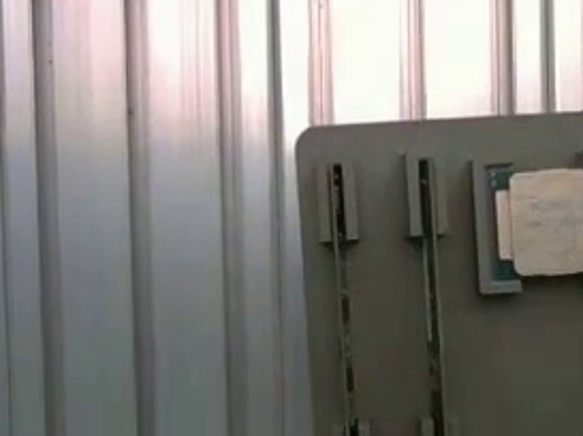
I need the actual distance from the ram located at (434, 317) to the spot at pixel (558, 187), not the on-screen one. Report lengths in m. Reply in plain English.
From the ram located at (434, 317) to the spot at pixel (558, 187) it is 0.074 metres.
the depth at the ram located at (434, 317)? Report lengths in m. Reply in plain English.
Looking through the camera, the ram located at (434, 317) is about 0.346 metres away.
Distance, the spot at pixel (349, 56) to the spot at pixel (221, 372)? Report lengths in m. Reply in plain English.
The distance separating the spot at pixel (349, 56) and the spot at pixel (221, 372) is roughly 0.149 metres.
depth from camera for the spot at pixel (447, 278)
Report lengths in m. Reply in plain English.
Relative to the camera, the spot at pixel (447, 278) sits at a depth of 0.353 metres.
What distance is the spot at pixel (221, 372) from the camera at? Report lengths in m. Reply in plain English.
By my estimate, the spot at pixel (221, 372) is 0.368 metres from the camera.
